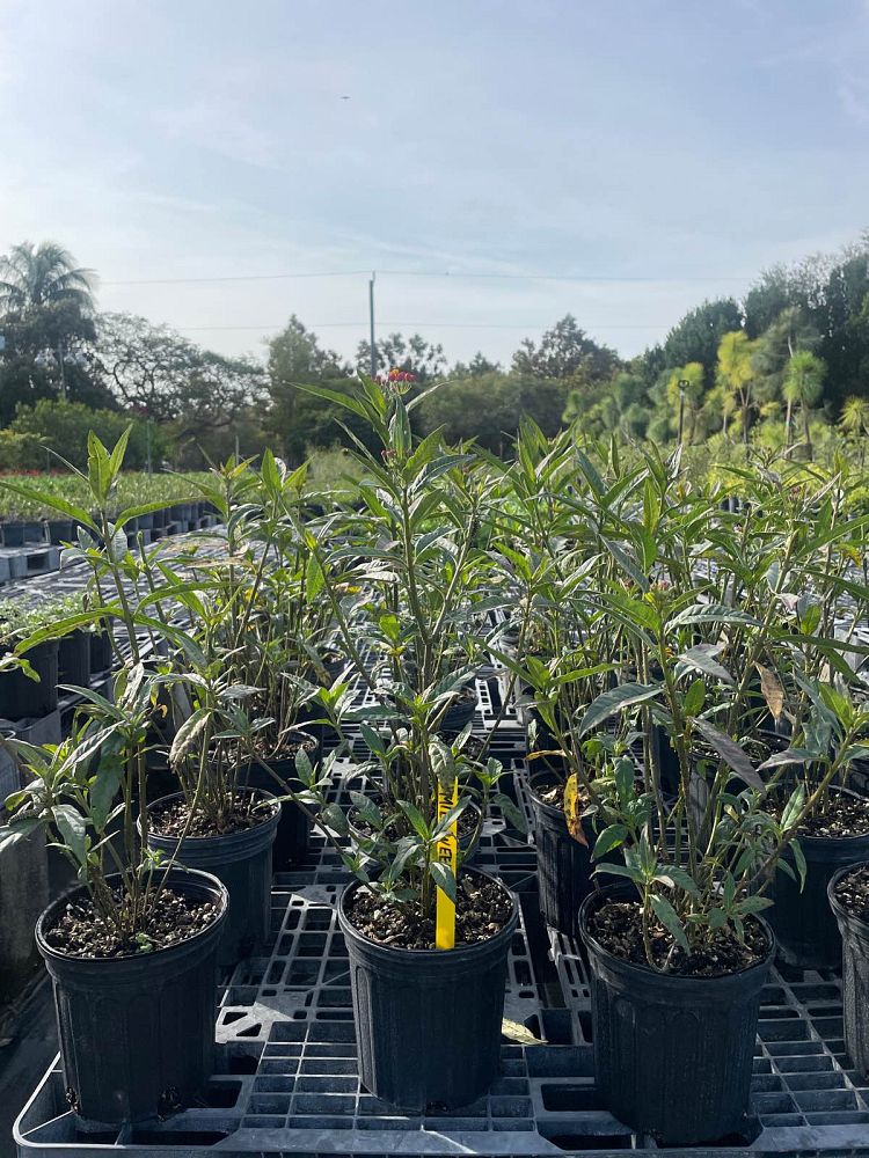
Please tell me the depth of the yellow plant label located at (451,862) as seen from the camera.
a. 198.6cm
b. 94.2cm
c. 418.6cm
b

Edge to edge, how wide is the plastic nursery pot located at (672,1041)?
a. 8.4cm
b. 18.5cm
b

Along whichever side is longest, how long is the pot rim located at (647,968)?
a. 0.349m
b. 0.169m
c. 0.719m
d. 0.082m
b

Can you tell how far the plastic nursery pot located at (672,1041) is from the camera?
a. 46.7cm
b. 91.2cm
b

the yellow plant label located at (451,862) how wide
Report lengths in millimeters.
18mm

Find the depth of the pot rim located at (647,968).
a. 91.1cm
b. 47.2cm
a

